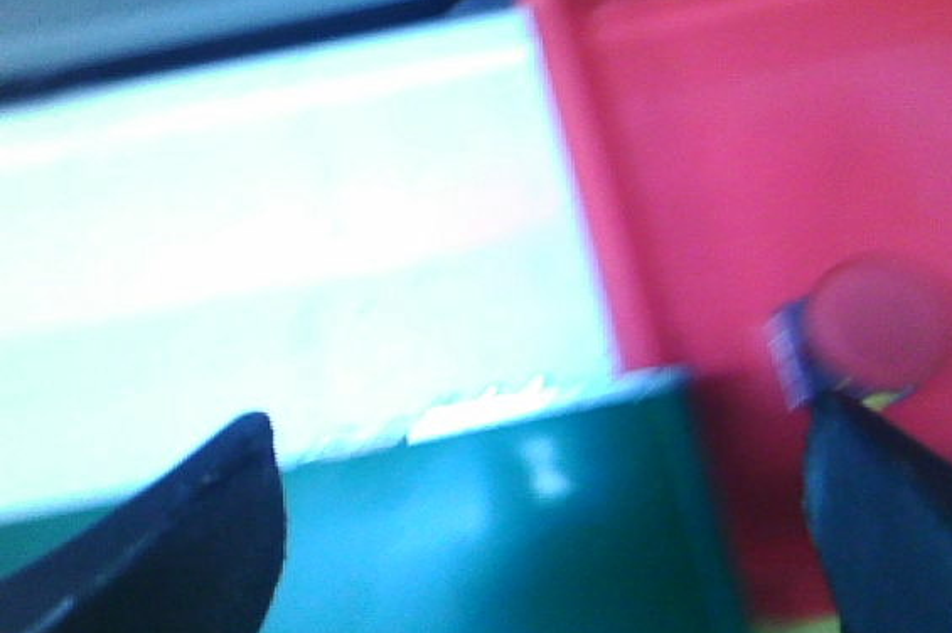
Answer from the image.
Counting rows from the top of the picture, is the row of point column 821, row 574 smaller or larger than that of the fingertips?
larger
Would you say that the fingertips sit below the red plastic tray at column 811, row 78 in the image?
yes
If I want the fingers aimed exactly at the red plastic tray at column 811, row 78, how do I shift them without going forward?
4.0in to the right; 0.7in up
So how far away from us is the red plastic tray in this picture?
about 12.6in
